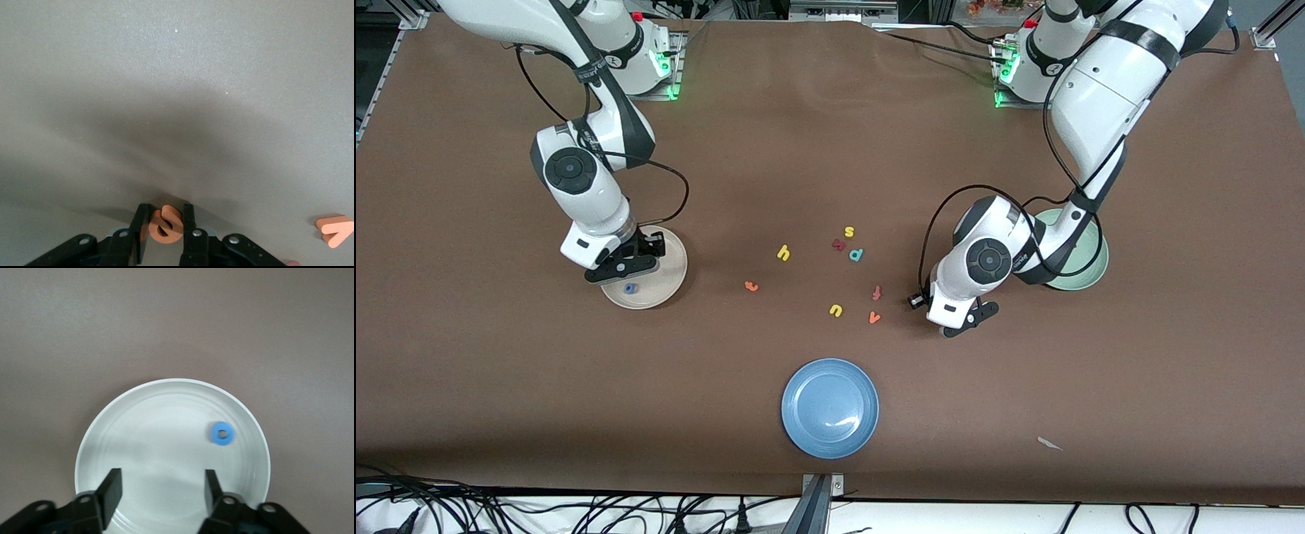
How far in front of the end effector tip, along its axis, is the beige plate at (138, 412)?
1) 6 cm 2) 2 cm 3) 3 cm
1)

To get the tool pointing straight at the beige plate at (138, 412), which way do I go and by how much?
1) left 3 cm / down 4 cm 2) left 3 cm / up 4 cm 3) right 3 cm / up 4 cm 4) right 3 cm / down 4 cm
2)

